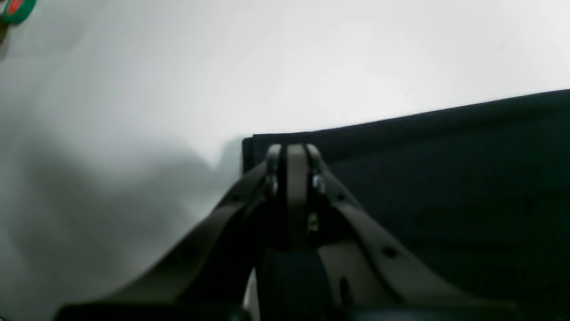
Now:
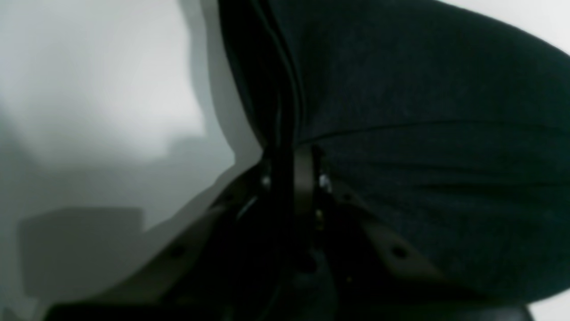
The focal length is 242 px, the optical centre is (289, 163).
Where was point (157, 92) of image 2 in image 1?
[204, 94]
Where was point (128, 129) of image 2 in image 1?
[195, 115]
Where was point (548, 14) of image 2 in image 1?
out of view
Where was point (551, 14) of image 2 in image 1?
out of view
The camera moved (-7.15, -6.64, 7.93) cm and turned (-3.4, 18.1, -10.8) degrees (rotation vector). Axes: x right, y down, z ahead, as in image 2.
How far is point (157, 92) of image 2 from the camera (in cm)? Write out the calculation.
In image 1: (204, 94)
Lens distortion: small
With the camera's turn undone = (204, 94) rotated by (3.4, -18.1, 10.8) degrees = (121, 38)
Parallax in y = 38 − 92 = -54 px
Pixels from centre = 38 − 163 = -125 px
Depth = (focal length × move down − pixels from centre × move ahead) / parallax = (242 × (-6.64) − (-125) × 7.93) / (-54) = (-1606.88 − (-991.25)) / (-54) = -615.63 / (-54) = 11.4 cm
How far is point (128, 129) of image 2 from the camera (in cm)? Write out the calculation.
In image 1: (195, 115)
Lens distortion: small
With the camera's turn undone = (195, 115) rotated by (3.4, -18.1, 10.8) degrees = (104, 60)
Parallax in y = 60 − 129 = -69 px
Pixels from centre = 60 − 163 = -103 px
Depth = (focal length × move down − pixels from centre × move ahead) / parallax = (242 × (-6.64) − (-103) × 7.93) / (-69) = (-1606.88 − (-816.79)) / (-69) = -790.09 / (-69) = 11.5 cm
